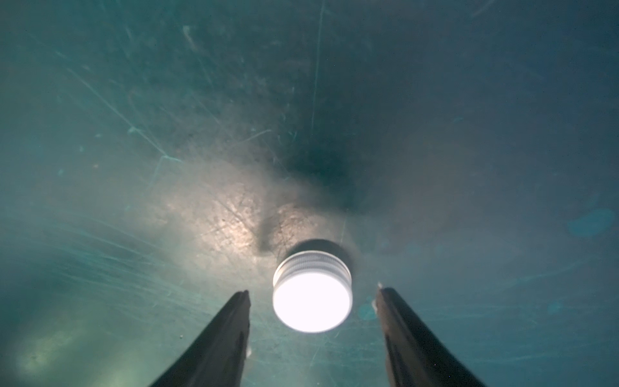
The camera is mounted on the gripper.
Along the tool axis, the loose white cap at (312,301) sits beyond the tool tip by 0.3 inches.
